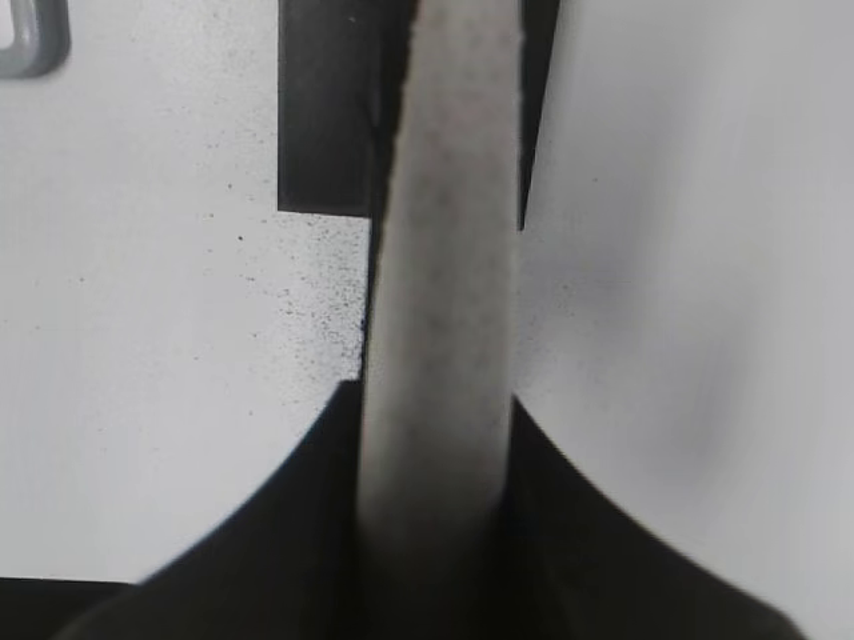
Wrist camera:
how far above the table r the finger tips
Approx. 105 mm.

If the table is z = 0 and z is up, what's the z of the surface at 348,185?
Approx. 0 mm.

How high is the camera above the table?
Approx. 206 mm.

